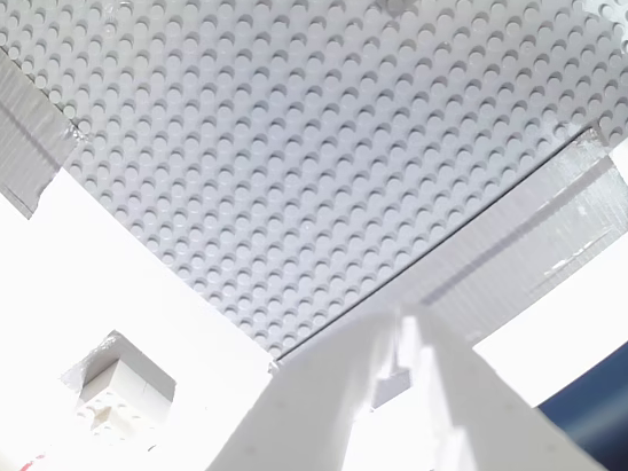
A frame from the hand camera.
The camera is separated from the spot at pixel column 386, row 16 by 18.5 centimetres.
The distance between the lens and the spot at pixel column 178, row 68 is 19.6 centimetres.
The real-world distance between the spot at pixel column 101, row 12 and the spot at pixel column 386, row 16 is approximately 9.7 centimetres.
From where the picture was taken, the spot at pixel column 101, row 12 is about 18.9 centimetres away.
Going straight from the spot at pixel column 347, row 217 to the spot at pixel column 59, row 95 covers 11.4 centimetres.
